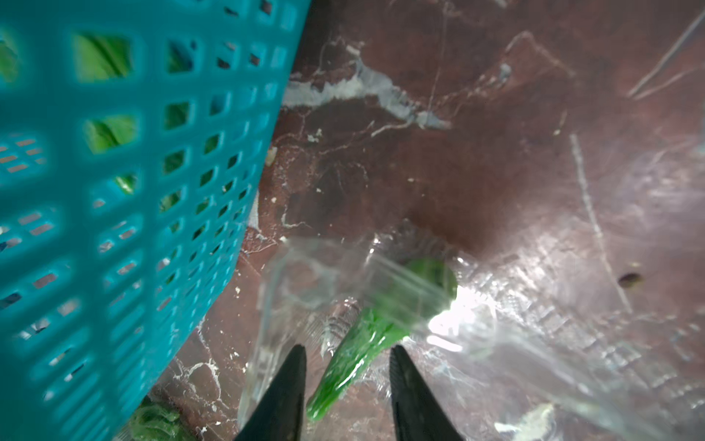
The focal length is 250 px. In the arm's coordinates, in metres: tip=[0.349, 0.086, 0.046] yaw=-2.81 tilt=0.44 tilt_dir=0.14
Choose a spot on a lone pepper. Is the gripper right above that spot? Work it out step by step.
Lone pepper: at (355, 363)
Going straight down, the gripper lands at: (365, 323)
Error right in the picture ≈ -0.003 m
Error up in the picture ≈ -0.021 m
Picture right, in the arm's axes = (cos(yaw), sin(yaw)) = (cos(-2.81), sin(-2.81)) = (-0.946, -0.326)
Picture up, in the arm's axes = (-sin(yaw), cos(yaw)) = (0.326, -0.946)
Move = error right · picture right + error up · picture up = -0.003 · (-0.946, -0.326) + (-0.021) · (0.326, -0.946) = (-0.004, 0.021) m
Target = tip + move = (0.349, 0.086) + (-0.004, 0.021) = (0.345, 0.107) m
Length of the move = √((-0.004)² + 0.021²) = 0.021 m
Lined up (within 0.02 m)? 0.021 ≥ 0.02, so no
